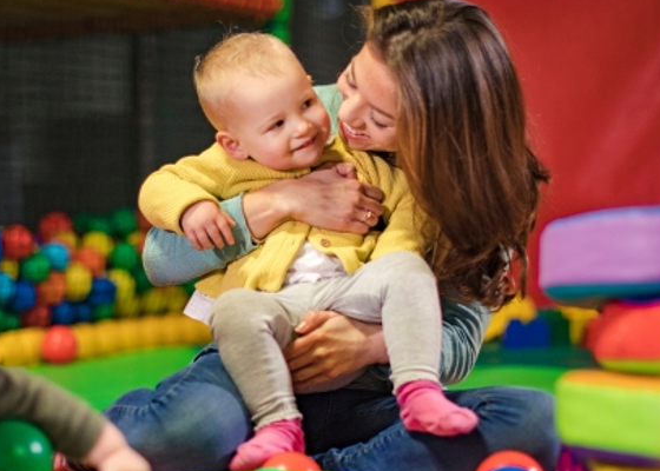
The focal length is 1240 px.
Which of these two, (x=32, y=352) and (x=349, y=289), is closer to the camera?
(x=349, y=289)

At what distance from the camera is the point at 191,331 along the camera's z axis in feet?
10.5

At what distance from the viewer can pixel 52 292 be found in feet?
9.20

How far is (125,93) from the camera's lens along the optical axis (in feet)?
11.0

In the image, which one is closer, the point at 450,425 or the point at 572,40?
the point at 450,425

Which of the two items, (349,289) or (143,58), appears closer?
(349,289)

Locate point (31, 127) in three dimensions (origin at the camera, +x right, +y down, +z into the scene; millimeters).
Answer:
(-802, -289, 3348)

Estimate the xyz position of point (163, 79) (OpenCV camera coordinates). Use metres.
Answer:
(-0.45, -0.42, 3.35)

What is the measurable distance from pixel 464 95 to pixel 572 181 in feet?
6.50

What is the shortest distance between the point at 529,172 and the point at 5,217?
211cm

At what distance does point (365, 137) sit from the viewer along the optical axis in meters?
1.50

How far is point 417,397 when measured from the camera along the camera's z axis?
1347 millimetres

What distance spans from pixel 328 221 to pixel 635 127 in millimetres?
1986

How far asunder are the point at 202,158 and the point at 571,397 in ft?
2.38

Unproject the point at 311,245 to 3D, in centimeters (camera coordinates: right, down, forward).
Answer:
(-2, 1, 154)

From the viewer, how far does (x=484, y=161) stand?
1447mm

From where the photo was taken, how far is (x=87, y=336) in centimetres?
290

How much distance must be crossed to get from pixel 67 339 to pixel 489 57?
5.31ft

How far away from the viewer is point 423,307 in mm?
1399

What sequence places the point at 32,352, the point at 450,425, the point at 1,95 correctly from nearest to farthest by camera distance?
the point at 450,425 < the point at 32,352 < the point at 1,95

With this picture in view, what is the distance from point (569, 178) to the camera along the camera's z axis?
3.36m

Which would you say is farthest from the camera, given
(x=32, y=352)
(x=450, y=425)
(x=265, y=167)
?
(x=32, y=352)

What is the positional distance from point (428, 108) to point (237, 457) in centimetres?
45
